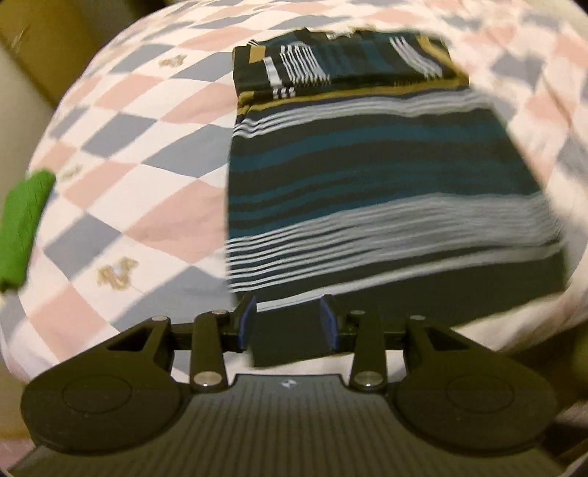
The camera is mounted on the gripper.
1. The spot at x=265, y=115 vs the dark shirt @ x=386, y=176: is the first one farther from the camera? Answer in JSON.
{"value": true}
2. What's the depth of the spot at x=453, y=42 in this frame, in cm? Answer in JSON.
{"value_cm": 46.2}
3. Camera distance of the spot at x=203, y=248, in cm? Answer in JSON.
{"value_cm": 31.9}
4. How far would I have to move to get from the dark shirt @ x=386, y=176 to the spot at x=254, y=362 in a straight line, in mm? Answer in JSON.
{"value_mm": 261}
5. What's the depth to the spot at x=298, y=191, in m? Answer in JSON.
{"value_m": 0.328}
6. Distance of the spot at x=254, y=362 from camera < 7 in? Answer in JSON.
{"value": false}
